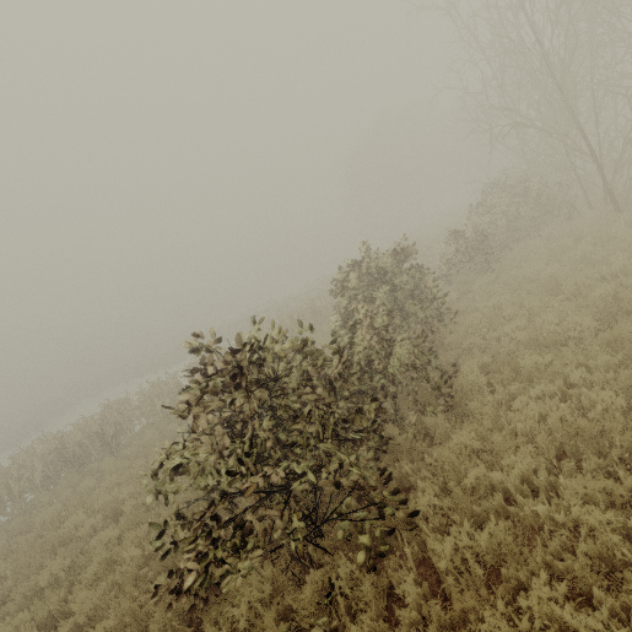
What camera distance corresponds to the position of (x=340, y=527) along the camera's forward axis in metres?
5.15

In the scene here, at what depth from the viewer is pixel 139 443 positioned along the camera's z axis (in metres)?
15.9

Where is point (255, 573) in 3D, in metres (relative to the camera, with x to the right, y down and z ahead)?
(-0.85, 3.64, 5.83)

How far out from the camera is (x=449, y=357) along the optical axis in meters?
10.0

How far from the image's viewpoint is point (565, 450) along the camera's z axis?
233 inches

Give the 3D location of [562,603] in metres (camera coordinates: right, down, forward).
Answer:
(2.15, 2.48, 3.63)

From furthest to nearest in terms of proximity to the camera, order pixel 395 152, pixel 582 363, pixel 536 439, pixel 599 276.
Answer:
pixel 395 152 → pixel 599 276 → pixel 582 363 → pixel 536 439

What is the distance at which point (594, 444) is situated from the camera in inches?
211

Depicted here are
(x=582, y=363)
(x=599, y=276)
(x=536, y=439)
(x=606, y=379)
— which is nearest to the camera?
(x=536, y=439)

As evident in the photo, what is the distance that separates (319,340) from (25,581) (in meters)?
12.1

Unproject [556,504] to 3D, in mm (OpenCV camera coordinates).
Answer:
(3020, 2348, 5141)

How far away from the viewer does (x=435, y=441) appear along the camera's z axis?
7.08 meters

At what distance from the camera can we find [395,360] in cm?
753

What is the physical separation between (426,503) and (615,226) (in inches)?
499

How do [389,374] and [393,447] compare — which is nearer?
[393,447]

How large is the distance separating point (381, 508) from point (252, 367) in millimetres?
2340

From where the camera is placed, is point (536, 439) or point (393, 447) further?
point (393, 447)

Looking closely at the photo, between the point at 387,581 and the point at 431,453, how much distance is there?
241 centimetres

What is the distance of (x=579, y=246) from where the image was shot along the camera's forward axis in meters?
12.2

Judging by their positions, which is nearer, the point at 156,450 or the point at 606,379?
the point at 156,450

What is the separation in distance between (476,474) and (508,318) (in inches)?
253

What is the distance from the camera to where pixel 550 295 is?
11.1 meters
